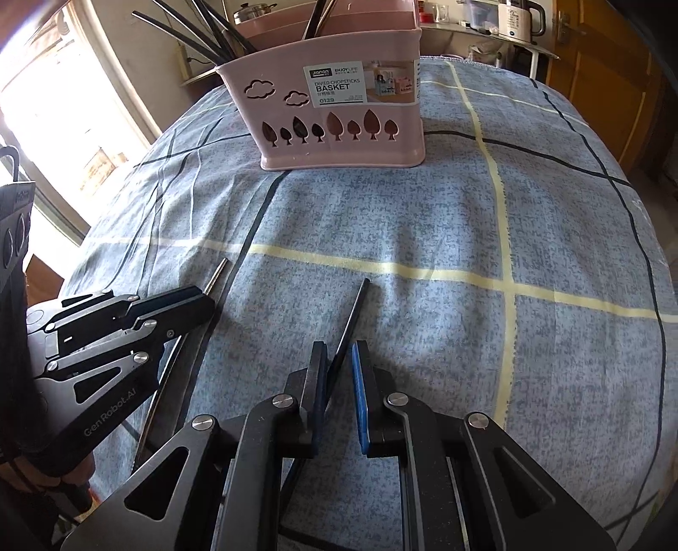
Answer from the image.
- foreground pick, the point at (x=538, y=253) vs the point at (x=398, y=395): The point at (x=398, y=395)
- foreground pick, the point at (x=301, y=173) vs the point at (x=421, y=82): The point at (x=301, y=173)
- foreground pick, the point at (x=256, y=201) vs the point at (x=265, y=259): The point at (x=265, y=259)
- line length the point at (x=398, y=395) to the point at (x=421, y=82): 15 inches
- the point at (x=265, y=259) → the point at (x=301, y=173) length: 3 inches
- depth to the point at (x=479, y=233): 6 inches
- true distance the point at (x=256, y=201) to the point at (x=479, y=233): 6 inches
